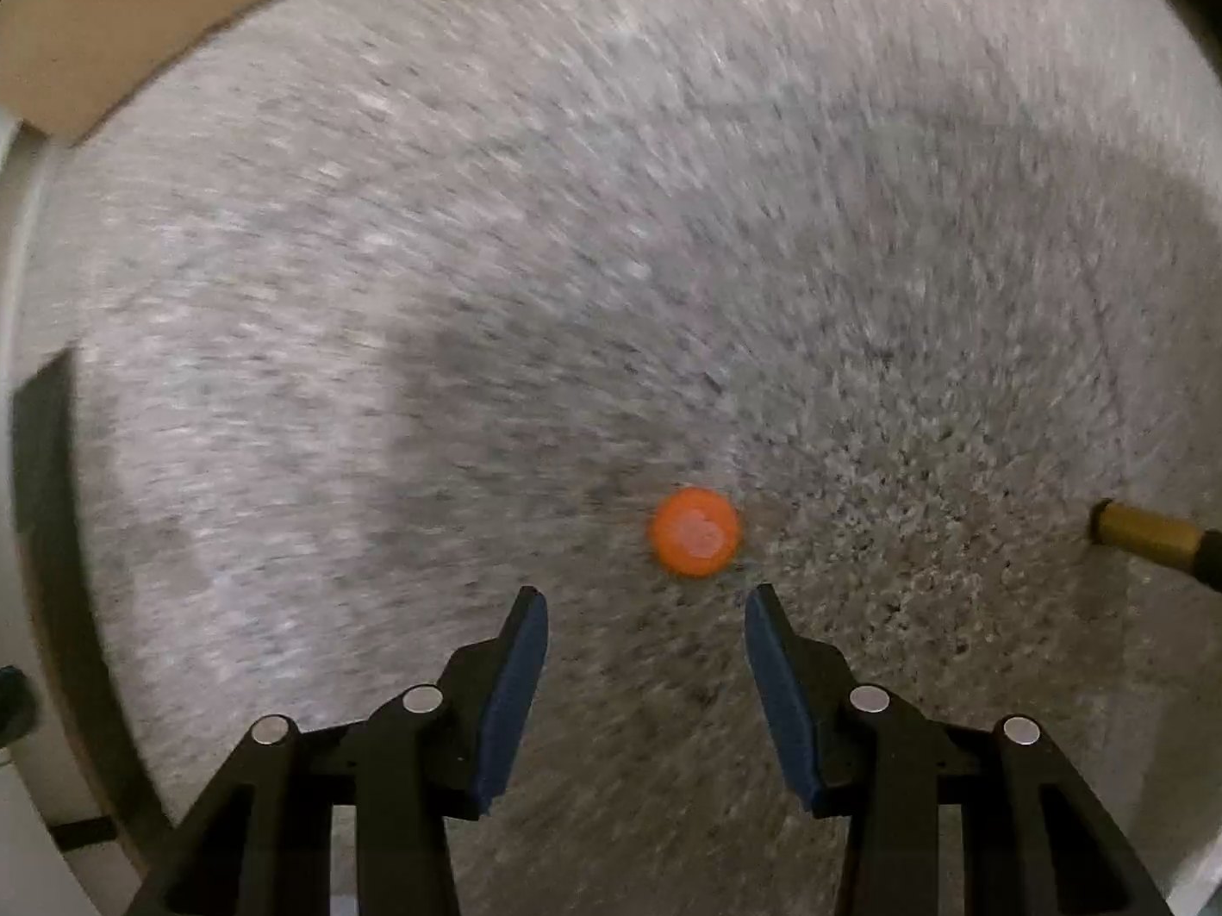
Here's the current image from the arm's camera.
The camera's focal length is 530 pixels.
Judging by the image, how wide do you think the small orange cap at <695, 532> is?
33 millimetres.
What is the depth value of the small orange cap at <695, 532>?
184 millimetres.
